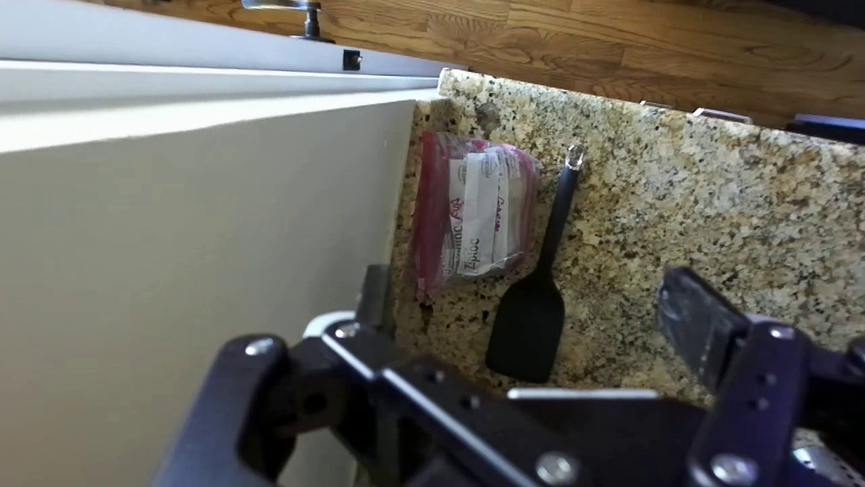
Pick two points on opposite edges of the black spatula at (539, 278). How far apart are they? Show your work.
Physical size: about 35.9 cm
Edges: (515, 378), (573, 146)
Apparent size = sqrt((573 - 515)^2 + (378 - 146)^2) = 239 px
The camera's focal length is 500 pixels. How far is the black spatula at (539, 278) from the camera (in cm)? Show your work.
Depth = focal length * physical size / apparent size = 500 * 35.9 / 239 = 75.1 cm
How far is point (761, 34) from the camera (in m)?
1.452
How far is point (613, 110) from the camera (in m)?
0.634
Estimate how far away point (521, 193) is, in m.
0.656
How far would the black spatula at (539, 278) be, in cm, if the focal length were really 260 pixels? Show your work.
Depth = focal length * physical size / apparent size = 260 * 35.9 / 239 = 39.1 cm
